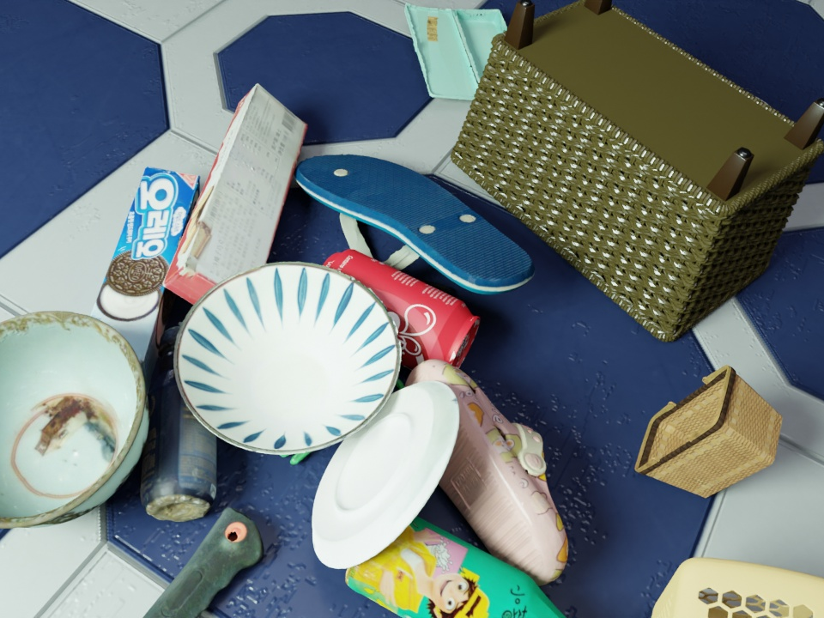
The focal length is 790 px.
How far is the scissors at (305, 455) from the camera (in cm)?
67.5
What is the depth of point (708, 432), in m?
0.61
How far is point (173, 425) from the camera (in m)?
0.60
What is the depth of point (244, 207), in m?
0.74
